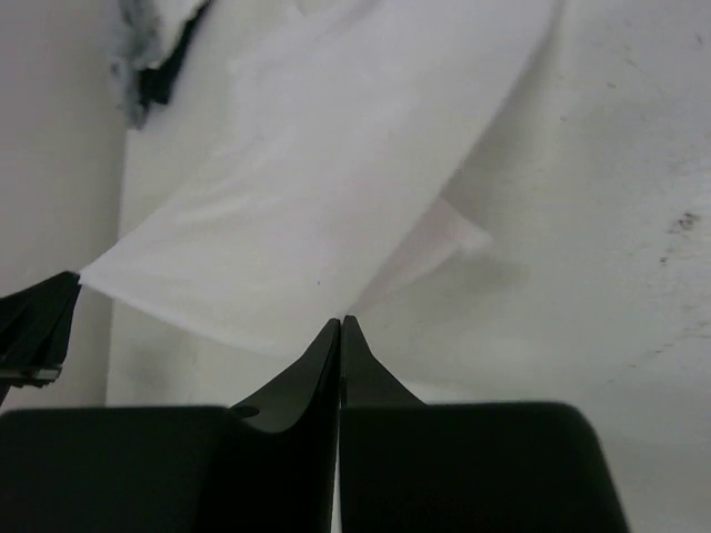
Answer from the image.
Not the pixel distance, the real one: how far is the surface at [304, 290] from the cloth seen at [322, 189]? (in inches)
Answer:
About 3.2 in.
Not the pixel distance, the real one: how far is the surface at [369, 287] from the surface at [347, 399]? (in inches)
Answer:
About 8.9 in.
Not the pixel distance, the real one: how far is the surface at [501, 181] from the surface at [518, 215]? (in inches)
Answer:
About 0.9 in.
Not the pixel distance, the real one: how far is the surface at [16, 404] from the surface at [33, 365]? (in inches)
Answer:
About 15.6 in.
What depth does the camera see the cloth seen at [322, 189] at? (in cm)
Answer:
Roughly 35.0 cm.
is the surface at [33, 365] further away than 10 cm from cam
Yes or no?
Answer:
Yes
